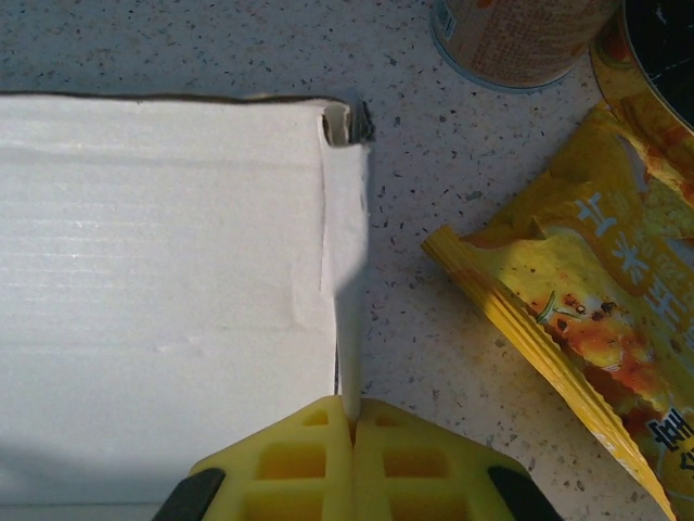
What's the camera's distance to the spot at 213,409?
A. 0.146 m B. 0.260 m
A
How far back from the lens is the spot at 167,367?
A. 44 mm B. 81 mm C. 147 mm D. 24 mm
C
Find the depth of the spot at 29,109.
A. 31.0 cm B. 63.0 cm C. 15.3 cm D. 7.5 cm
C
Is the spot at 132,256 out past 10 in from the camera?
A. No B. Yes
A
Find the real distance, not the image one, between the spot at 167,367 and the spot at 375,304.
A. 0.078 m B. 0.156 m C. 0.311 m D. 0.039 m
A
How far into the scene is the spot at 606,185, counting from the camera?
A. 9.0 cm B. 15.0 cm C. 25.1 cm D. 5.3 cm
B
